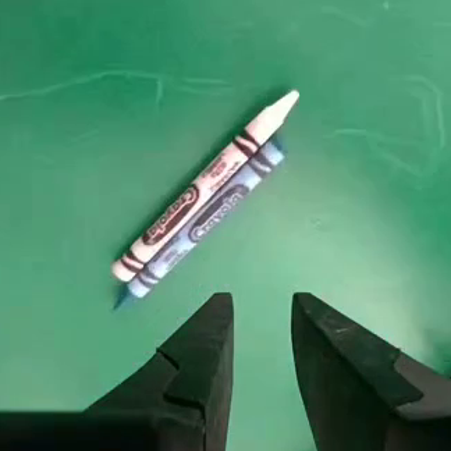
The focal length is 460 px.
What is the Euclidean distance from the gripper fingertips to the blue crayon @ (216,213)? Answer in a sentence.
From the fingertips, the distance to the blue crayon @ (216,213) comes to 66 mm.
